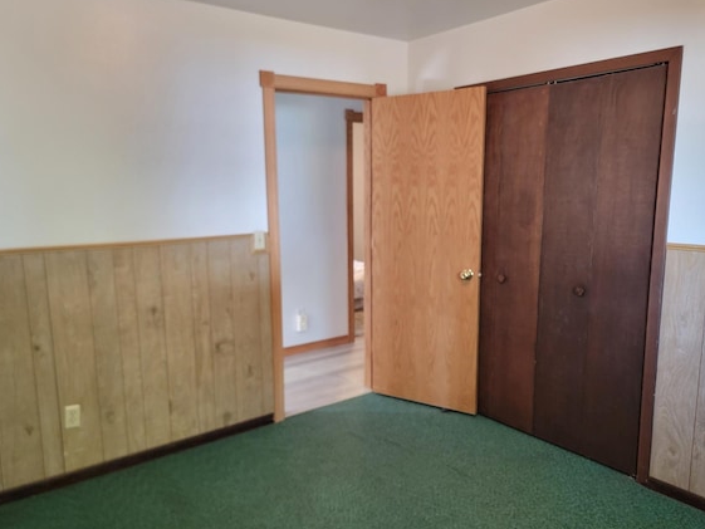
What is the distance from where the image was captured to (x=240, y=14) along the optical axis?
2.86m

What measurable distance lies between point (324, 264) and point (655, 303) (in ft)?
9.21

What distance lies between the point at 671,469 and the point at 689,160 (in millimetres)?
1421

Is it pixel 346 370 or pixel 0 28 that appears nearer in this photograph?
pixel 0 28

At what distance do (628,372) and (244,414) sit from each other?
2.11 m

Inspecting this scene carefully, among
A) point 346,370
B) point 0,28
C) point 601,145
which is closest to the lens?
point 0,28

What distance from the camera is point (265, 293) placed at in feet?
10.2

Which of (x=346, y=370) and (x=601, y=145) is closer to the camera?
(x=601, y=145)

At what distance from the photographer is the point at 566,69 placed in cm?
273

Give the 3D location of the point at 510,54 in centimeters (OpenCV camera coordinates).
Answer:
(89, -118, 300)

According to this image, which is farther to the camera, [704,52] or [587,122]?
[587,122]

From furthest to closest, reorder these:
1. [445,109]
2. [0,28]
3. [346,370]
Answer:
[346,370]
[445,109]
[0,28]

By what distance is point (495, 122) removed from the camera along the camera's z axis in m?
3.07

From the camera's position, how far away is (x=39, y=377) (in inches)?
94.7

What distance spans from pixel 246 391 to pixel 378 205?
146cm

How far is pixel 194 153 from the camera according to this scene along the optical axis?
2775mm

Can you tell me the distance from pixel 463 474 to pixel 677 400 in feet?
3.45

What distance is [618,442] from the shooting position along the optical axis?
267 centimetres

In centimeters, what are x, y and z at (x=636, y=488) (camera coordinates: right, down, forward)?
(137, 108, 255)

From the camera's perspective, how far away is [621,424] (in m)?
2.65

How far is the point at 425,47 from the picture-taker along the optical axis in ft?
11.5

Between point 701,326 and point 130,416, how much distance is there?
9.11ft

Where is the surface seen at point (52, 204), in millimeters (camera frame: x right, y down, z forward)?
(-1397, -280, 2387)
